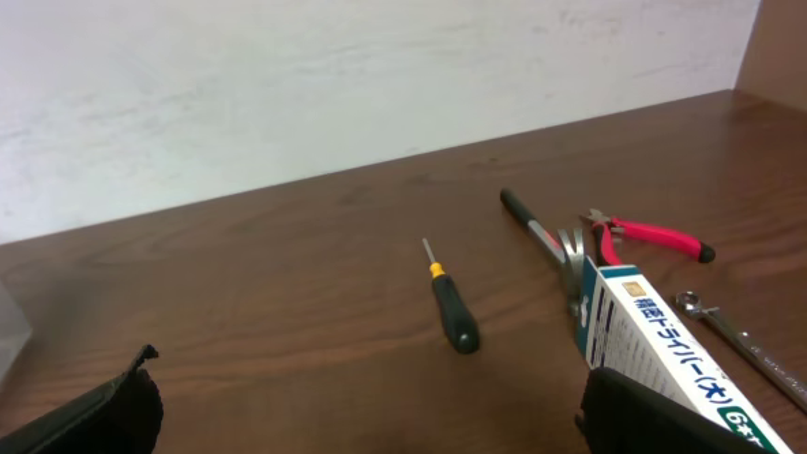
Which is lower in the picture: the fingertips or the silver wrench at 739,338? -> the fingertips
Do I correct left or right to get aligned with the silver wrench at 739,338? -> right
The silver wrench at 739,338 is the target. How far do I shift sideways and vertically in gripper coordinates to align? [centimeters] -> right: 23.1 cm and down: 9.6 cm
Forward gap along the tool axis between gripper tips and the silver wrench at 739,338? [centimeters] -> 15.4 cm
